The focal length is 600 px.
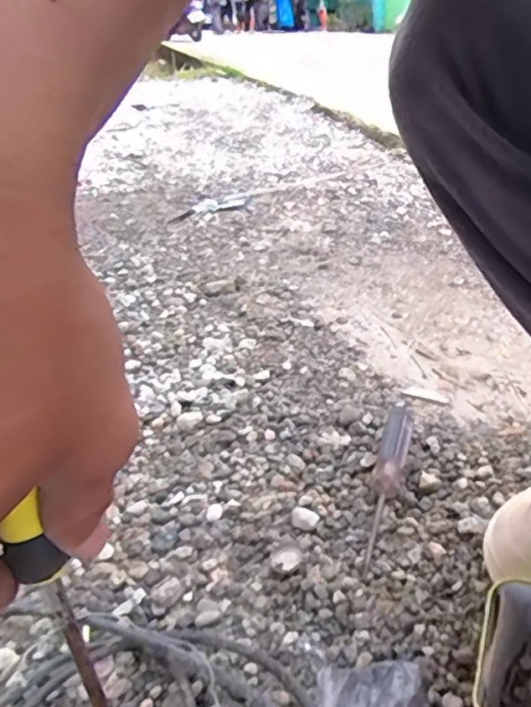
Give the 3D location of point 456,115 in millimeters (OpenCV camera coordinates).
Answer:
(106, -132, 313)

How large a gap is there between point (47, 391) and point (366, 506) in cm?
46.1

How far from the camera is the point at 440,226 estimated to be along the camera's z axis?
1.156m

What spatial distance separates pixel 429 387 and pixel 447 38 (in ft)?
1.580

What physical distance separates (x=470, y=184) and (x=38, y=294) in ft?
0.881

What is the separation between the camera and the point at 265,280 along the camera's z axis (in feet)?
3.273

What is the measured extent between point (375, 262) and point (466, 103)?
749 mm

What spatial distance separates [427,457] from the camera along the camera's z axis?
0.602 meters

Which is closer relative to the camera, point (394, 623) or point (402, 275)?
point (394, 623)

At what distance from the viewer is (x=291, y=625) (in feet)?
1.546

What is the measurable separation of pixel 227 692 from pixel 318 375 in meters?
0.396

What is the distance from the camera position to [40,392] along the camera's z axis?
0.144 metres

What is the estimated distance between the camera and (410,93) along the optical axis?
335 millimetres

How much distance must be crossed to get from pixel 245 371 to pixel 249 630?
1.146 ft

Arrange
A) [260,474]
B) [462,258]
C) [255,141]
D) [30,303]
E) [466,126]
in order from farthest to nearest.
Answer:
[255,141] > [462,258] > [260,474] > [466,126] > [30,303]

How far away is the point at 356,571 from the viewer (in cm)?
50.2

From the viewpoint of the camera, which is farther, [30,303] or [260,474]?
[260,474]

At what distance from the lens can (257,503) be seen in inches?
23.04

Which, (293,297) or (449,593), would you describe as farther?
(293,297)

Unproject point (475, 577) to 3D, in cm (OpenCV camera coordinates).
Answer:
(16.8, 17.7, 47.9)

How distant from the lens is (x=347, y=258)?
3.475 ft

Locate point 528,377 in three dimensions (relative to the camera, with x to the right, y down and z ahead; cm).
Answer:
(33.3, 3.0, 73.1)

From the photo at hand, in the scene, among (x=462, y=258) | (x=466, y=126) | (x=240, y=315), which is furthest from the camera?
(x=462, y=258)
